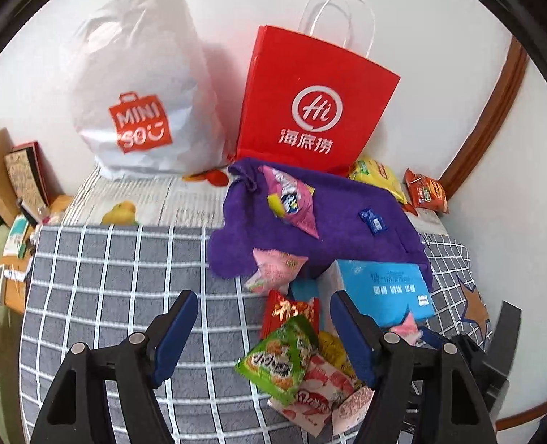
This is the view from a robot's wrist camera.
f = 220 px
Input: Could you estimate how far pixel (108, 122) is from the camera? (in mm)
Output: Its depth is about 239 mm.
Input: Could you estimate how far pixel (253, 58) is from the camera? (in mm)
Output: Its depth is about 283 mm.
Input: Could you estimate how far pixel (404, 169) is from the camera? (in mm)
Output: Its depth is about 574 mm.
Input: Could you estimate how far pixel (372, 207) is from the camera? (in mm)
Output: Its depth is about 427 mm.
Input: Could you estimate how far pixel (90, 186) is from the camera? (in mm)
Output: Its depth is about 290 mm.
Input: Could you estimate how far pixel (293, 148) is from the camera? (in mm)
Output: Its depth is about 379 mm.
